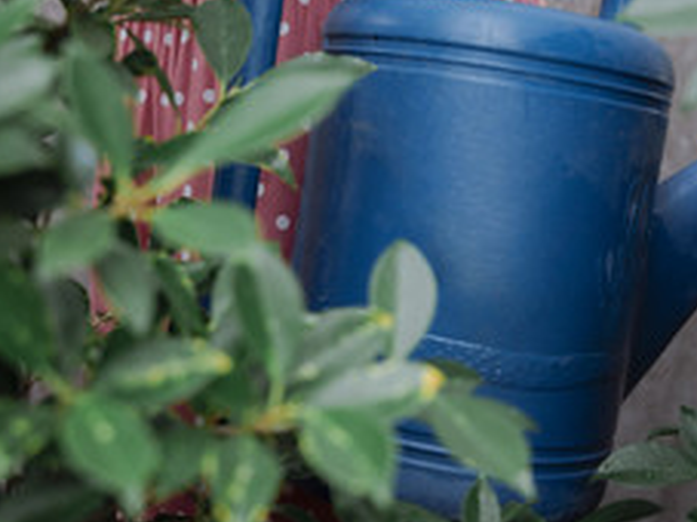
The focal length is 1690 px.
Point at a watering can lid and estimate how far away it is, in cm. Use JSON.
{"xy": [502, 35], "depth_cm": 90.8}
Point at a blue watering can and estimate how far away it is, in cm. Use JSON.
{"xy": [517, 185], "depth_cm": 91.4}
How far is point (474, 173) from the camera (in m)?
0.91
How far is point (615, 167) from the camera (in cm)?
93.8
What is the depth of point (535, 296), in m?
0.92
